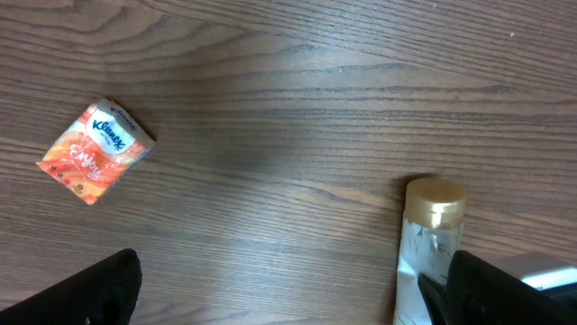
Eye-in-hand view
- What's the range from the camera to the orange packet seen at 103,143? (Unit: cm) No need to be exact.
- approx. 23 cm
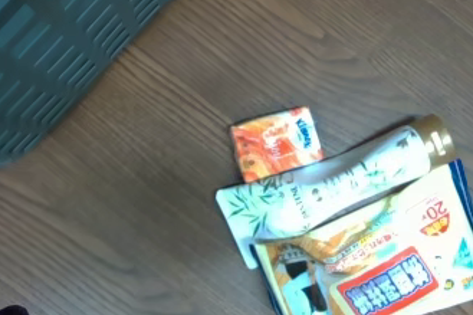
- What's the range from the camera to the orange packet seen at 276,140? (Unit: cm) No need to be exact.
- approx. 42 cm
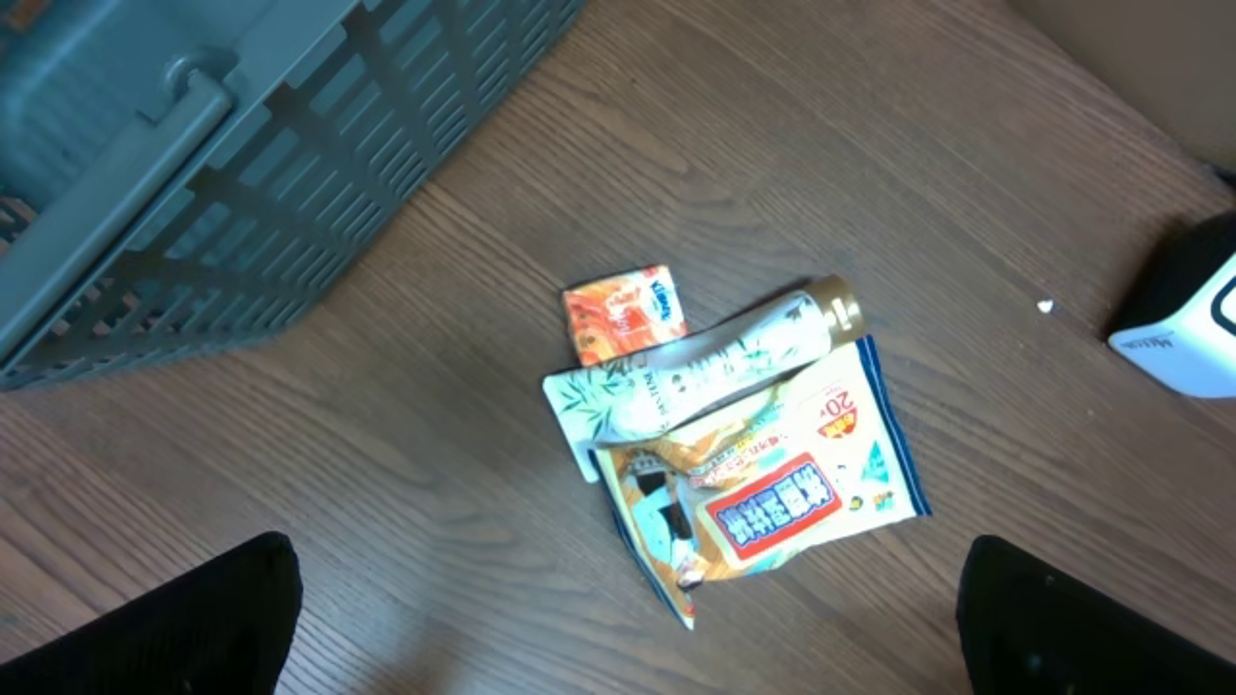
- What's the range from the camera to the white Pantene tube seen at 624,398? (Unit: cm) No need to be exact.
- approx. 41 cm
